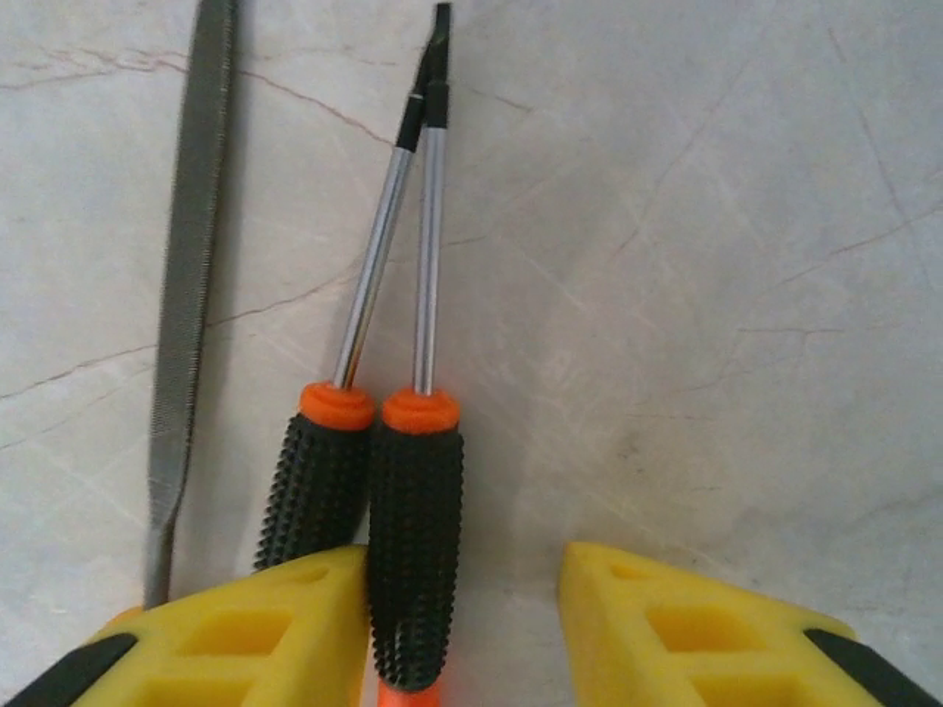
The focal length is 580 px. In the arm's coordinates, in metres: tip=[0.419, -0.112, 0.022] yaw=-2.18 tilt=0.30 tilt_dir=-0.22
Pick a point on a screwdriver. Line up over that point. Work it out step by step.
Screwdriver: pixel (318, 485)
Spot straight below the gripper: (468, 574)
Gap right in the image ≈ -0.020 m
Gap up in the image ≈ 0.018 m
Image right, in the arm's axes = (cos(yaw), sin(yaw)) = (cos(-2.18), sin(-2.18)) = (-0.572, -0.820)
Image up, in the arm's axes = (-sin(yaw), cos(yaw)) = (0.820, -0.572)
Move = gap right × image right + gap up × image up = -0.020 × (-0.572, -0.820) + 0.018 × (0.820, -0.572) = (0.026, 0.006) m
Goal = tip + move = (0.419, -0.112) + (0.026, 0.006) = (0.445, -0.106) m
Distance to move = √(0.026² + 0.006²) = 0.027 m
Already lined up (within 0.02 m)? 0.027 ≥ 0.02, so no
